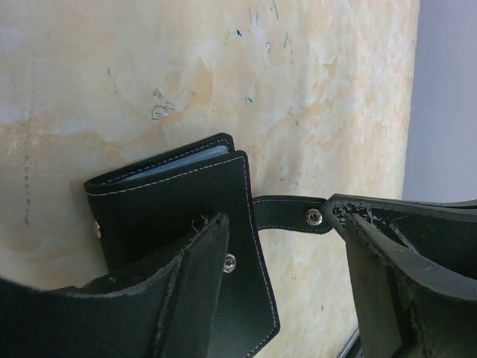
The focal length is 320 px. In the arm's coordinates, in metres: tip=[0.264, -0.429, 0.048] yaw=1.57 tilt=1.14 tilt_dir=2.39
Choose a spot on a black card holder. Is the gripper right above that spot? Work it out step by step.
Black card holder: at (151, 204)
Going straight down, the gripper lands at: (246, 213)
Gap right in the picture: about -0.048 m
Gap up in the picture: about 0.013 m
Picture right, in the arm's axes = (cos(yaw), sin(yaw)) = (cos(1.57), sin(1.57)) = (0.001, 1.000)
Picture up, in the arm's axes = (-sin(yaw), cos(yaw)) = (-1.000, 0.001)
Move = gap right * picture right + gap up * picture up = -0.048 * (0.001, 1.000) + 0.013 * (-1.000, 0.001) = (-0.013, -0.048) m
New position = tip + move = (0.264, -0.429) + (-0.013, -0.048) = (0.251, -0.477) m
Length of the move = sqrt((-0.013)^2 + (-0.048)^2) = 0.050 m
Lined up (within 0.02 m)? 0.050 >= 0.02, so no
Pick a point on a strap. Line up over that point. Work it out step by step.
Strap: at (281, 210)
Going straight down, the gripper lands at: (246, 213)
Gap right in the picture: about 0.027 m
Gap up in the picture: about -0.004 m
Picture right, in the arm's axes = (cos(yaw), sin(yaw)) = (cos(1.57), sin(1.57)) = (0.001, 1.000)
Picture up, in the arm's axes = (-sin(yaw), cos(yaw)) = (-1.000, 0.001)
Move = gap right * picture right + gap up * picture up = 0.027 * (0.001, 1.000) + (-0.004) * (-1.000, 0.001) = (0.004, 0.027) m
New position = tip + move = (0.264, -0.429) + (0.004, 0.027) = (0.268, -0.402) m
Length of the move = sqrt(0.004^2 + 0.027^2) = 0.027 m
Lined up to begin with (within 0.02 m)? 0.027 >= 0.02, so no
